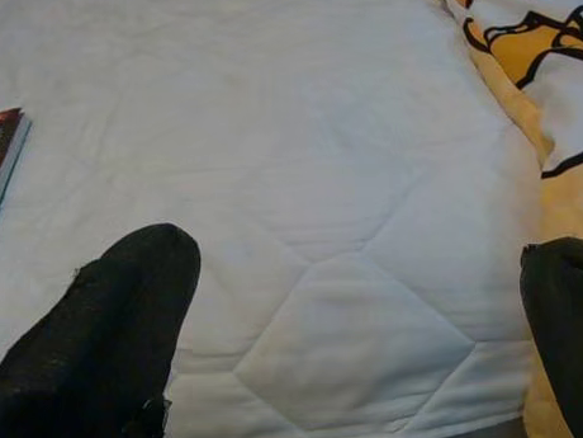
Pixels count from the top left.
**Tell me how far into the scene point (132, 73) sits, measured from the camera. Measure in m. Leave out the unit.**
0.590

**I need to know which is nearer the camera, point (203, 84) or point (373, 202).**
point (373, 202)

**Tell me how far into the scene point (322, 149) sits, measured from the camera. Measure in m. Leave out the unit.**
0.405

**I want to know how far point (479, 297) is from the camera. Measure in m. Leave out the unit.**
0.312

**Work out how far point (559, 92) is from the camera's viewpoint. Measure in m. Leave out the unit.**
0.323

